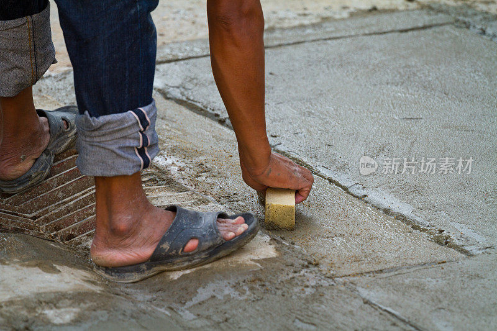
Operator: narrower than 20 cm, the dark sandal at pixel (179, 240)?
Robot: Yep
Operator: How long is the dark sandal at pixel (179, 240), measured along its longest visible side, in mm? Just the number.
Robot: 265
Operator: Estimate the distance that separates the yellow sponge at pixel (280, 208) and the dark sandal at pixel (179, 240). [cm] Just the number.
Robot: 21.2
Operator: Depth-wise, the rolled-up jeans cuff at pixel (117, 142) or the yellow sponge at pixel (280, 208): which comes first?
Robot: rolled-up jeans cuff
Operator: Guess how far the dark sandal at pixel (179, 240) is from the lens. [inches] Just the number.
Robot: 52.4
